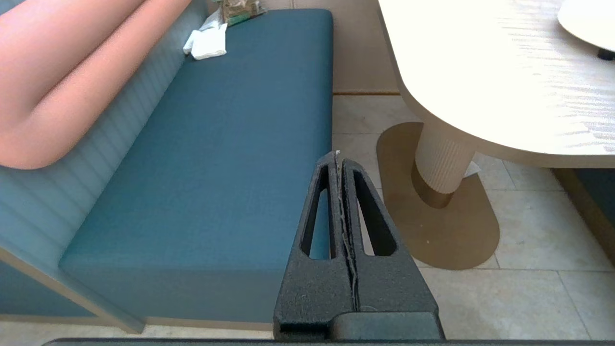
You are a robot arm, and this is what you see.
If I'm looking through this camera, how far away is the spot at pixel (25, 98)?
Approx. 0.451 meters.
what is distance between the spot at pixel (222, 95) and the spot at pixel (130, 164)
Approx. 0.309 meters.
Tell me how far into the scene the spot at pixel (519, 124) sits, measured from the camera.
Approx. 0.349 meters.
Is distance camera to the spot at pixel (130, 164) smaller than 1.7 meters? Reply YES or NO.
YES.
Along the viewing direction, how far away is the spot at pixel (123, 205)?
Approx. 0.617 meters.
